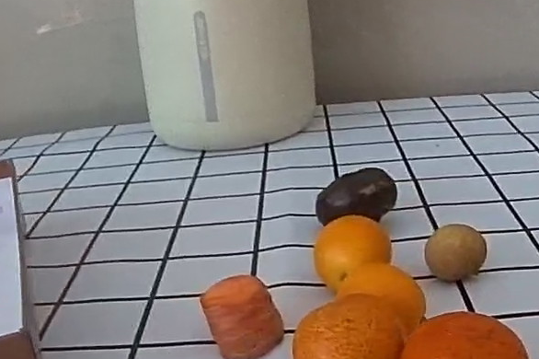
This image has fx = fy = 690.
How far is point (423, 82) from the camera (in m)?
0.599
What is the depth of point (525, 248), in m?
0.319
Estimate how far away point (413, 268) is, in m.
0.312
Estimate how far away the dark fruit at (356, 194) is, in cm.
34.5
